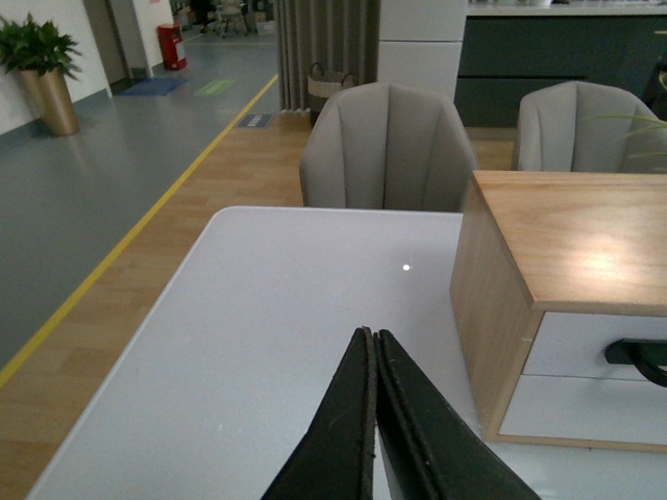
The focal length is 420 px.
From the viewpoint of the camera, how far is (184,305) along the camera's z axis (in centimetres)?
65.3

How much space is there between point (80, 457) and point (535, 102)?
126.1cm

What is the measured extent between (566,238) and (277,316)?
0.403 metres

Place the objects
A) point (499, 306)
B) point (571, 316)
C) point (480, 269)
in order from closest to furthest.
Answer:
1. point (571, 316)
2. point (499, 306)
3. point (480, 269)

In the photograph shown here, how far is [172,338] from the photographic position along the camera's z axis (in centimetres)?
59.5

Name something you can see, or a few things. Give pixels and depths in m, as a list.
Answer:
- white worktop [262,314]: 0.638 m

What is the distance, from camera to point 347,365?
0.083 m

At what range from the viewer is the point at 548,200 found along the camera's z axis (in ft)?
1.561

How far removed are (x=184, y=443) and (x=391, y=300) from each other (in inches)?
13.96

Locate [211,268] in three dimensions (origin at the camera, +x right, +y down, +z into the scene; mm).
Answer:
(-215, 22, 734)

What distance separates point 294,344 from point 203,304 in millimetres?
171

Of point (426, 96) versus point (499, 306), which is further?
point (426, 96)

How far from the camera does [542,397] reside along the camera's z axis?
1.291ft

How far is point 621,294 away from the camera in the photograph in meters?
0.334

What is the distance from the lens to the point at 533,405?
40.2 cm

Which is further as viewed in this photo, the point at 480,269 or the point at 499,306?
the point at 480,269

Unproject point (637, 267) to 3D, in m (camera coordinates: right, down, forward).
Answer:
(0.270, 0.010, 0.365)

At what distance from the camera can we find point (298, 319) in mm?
629
